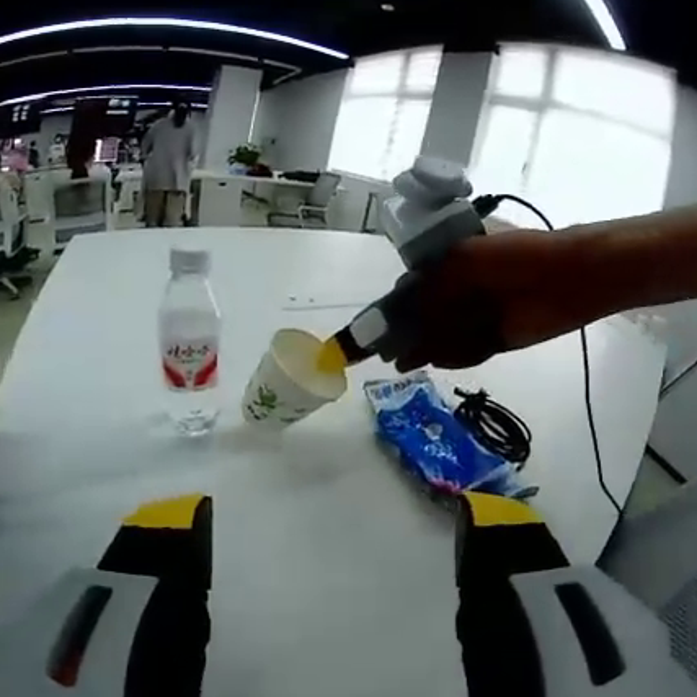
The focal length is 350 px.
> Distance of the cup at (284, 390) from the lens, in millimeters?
266 mm
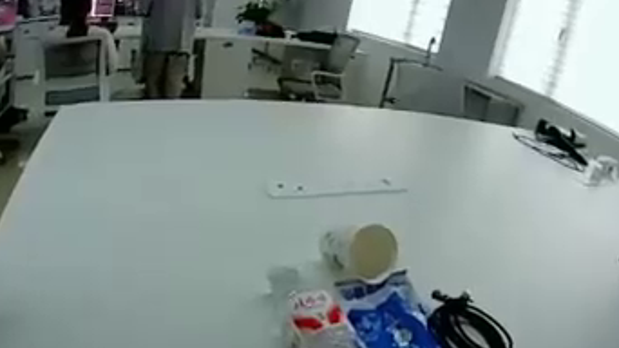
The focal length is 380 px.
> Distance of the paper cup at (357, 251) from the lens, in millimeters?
424 mm
